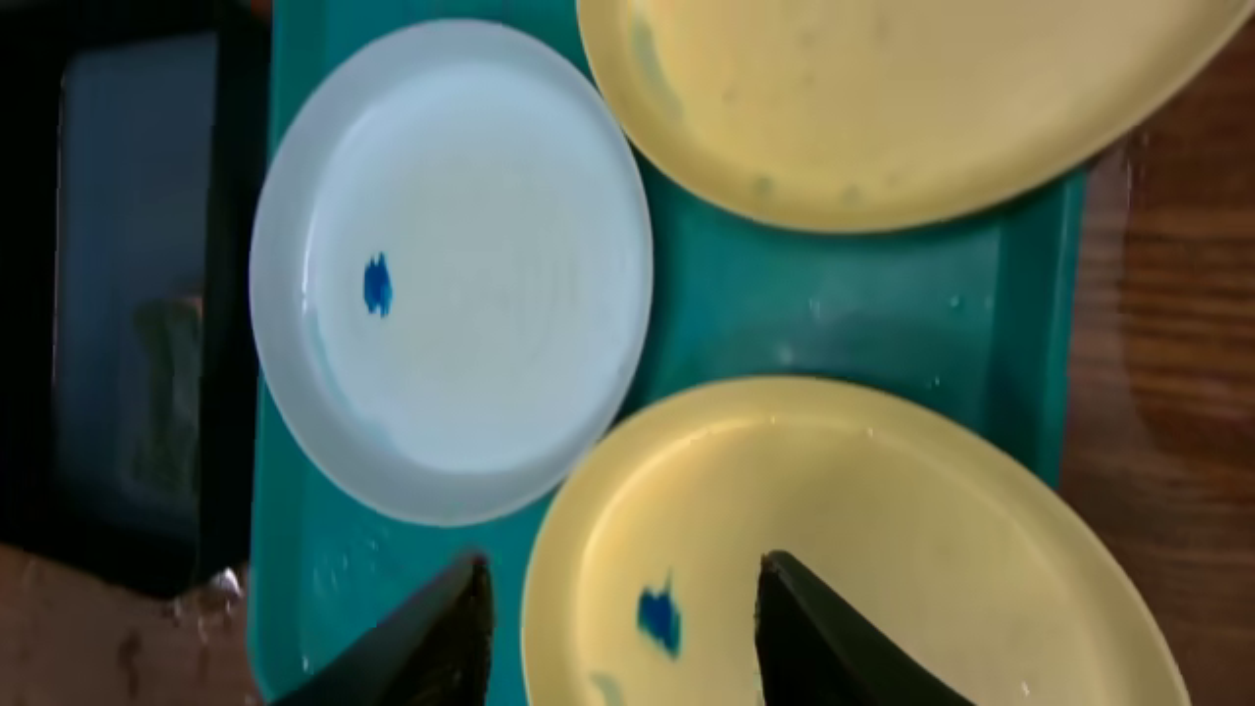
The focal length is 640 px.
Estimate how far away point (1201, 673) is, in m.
0.170
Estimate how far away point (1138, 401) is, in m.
0.174
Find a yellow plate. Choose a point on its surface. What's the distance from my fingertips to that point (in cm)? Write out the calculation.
Where the fingertips would meet: pixel (620, 584), depth: about 9.5 cm
Yellow plate: pixel (795, 463), depth: about 19.6 cm
Ahead = object depth - fingertip depth = 19.6 - 9.5 = 10.1 cm
Right of the fingertips: about 5.3 cm
Down from the fingertips: about 0.0 cm
Straight-line distance = sqrt(ahead^2 + right^2 + down^2) = sqrt(10.1^2 + 5.3^2 + 0.0^2) = 11.4 cm
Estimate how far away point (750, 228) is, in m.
0.211
